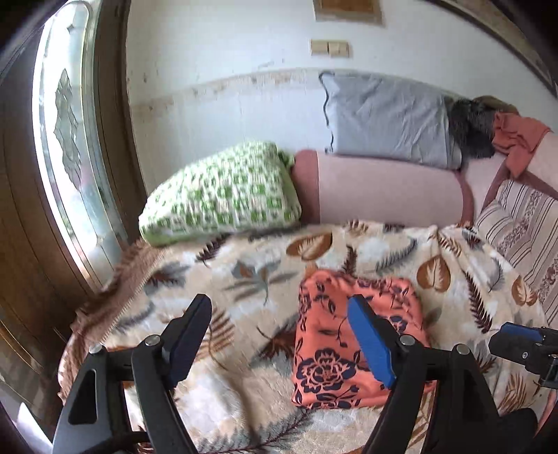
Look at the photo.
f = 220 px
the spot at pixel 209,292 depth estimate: 45 centimeters
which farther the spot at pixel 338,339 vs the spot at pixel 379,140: the spot at pixel 379,140
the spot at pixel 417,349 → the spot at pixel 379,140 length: 83 centimeters
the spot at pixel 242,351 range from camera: 32 centimeters
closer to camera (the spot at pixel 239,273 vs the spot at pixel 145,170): the spot at pixel 239,273
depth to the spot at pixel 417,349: 6 centimeters
